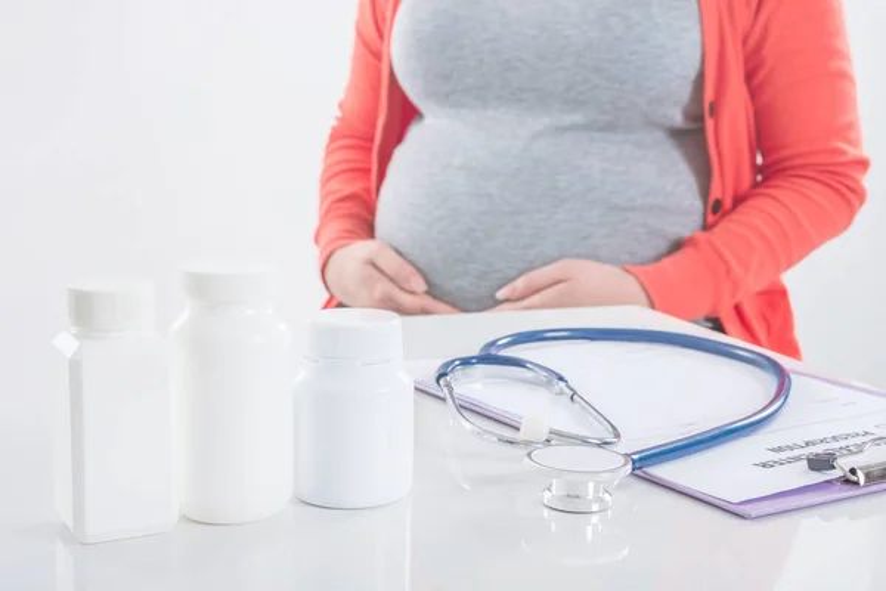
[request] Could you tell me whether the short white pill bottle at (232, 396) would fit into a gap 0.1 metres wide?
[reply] Yes.
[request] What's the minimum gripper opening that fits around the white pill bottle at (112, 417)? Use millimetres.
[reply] 46
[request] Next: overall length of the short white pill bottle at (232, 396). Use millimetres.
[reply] 105
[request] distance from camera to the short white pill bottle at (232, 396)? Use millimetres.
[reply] 684
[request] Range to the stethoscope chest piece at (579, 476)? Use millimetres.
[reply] 727
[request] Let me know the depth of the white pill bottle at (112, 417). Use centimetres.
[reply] 66.6
